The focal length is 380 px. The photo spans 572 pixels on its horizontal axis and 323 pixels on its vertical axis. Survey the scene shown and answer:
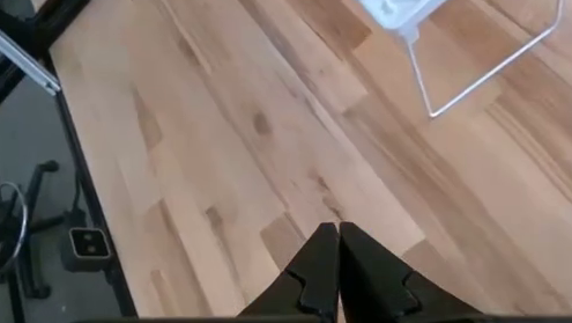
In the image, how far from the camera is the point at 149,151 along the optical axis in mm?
498

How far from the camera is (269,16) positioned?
1.503ft

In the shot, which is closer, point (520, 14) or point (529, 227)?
point (529, 227)

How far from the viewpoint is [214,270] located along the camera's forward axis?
1.315 feet

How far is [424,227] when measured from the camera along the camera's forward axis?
310 millimetres

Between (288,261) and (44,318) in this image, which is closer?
(288,261)

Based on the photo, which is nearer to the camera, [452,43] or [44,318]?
[452,43]

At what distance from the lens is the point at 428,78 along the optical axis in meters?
0.342

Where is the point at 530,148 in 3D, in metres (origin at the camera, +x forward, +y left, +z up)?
(0.287, -0.195, 0.010)

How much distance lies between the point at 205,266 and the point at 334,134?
19.8cm

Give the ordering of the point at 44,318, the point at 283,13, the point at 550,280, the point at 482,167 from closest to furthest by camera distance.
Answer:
1. the point at 550,280
2. the point at 482,167
3. the point at 283,13
4. the point at 44,318

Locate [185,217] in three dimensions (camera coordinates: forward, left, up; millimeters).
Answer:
(440, 116, -65)

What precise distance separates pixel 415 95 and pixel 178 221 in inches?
11.61

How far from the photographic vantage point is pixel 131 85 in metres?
0.553

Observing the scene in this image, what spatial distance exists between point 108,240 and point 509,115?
46.8cm

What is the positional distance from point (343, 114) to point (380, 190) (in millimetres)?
88

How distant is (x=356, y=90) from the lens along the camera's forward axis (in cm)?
37.5

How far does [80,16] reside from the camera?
67.4 cm

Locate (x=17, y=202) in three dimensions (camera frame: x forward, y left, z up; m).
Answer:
(1.932, 1.340, -0.204)

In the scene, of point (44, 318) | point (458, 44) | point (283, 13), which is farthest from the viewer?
point (44, 318)

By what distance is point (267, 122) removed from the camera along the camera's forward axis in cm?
41.8

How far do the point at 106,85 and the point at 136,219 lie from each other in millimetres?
230

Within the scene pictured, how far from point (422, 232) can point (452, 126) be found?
0.313ft
